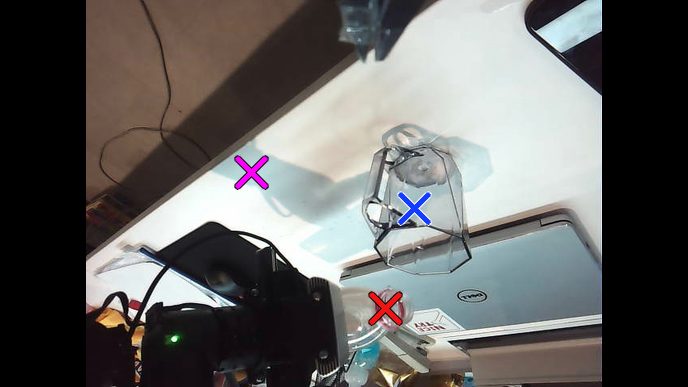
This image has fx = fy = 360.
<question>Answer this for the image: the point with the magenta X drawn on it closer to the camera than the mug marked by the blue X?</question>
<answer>Nope</answer>
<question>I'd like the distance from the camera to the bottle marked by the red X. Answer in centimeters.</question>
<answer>33.3</answer>
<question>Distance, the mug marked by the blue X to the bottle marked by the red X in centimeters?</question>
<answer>9.9</answer>
